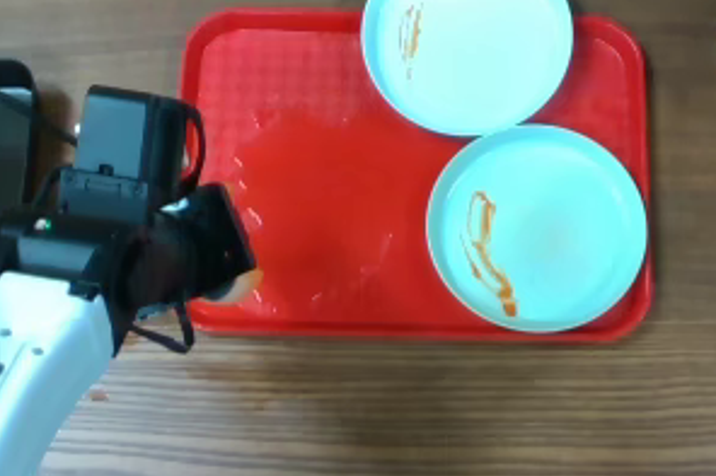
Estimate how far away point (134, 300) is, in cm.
57.4
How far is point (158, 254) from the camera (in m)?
0.603
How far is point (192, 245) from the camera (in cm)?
70.3
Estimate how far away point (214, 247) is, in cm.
73.4
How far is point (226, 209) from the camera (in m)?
0.732
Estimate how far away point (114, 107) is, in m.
0.612
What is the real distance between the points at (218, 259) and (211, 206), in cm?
3.6
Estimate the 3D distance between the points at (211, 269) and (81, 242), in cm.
18.1
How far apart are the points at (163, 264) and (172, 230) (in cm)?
7.1
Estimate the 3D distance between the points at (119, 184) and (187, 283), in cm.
11.3
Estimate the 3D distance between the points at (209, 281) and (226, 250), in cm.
2.4
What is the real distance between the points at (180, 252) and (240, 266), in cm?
5.9
